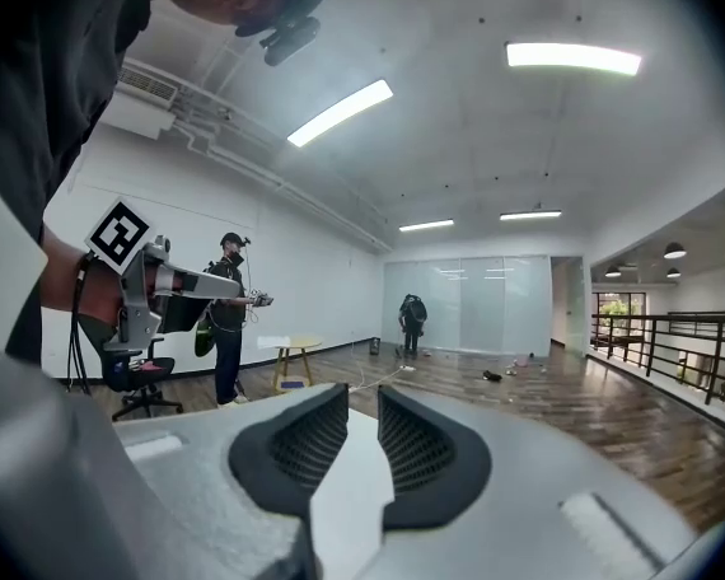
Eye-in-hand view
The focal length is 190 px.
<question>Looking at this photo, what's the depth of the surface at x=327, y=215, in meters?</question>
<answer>3.267 m from the camera.</answer>
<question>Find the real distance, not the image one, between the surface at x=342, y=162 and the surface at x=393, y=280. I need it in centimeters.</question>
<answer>About 318.7 cm, straight-line.</answer>
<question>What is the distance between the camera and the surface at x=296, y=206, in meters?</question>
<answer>Roughly 3.197 m from the viewpoint.</answer>
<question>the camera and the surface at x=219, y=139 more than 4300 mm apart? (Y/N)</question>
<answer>N</answer>
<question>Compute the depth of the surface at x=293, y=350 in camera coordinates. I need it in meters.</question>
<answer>The surface at x=293, y=350 sits about 3.201 m away.</answer>
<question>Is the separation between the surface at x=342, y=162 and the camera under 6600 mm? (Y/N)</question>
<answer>Y</answer>
